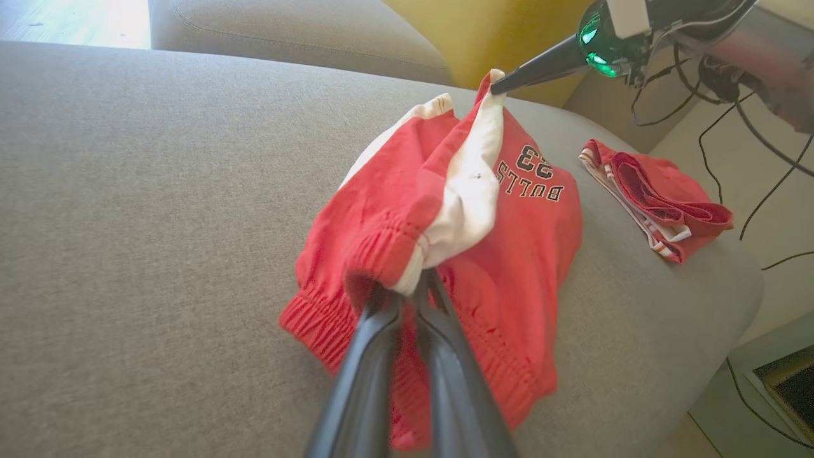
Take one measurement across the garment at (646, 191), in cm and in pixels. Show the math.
Physical size ≈ 17.8 cm
Endpoints: (589, 141), (707, 244)
Size in pixels = √((707 - 589)² + (244 - 141)²) = 157 px
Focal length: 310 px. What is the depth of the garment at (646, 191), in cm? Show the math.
Depth = focal length · physical size / size in pixels = 310 · 17.8 / 157 = 35.1 cm
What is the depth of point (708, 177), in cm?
73.5
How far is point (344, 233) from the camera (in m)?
0.16
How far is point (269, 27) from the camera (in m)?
0.49
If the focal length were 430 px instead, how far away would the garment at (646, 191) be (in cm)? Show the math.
Depth = focal length · physical size / size in pixels = 430 · 17.8 / 157 = 48.8 cm
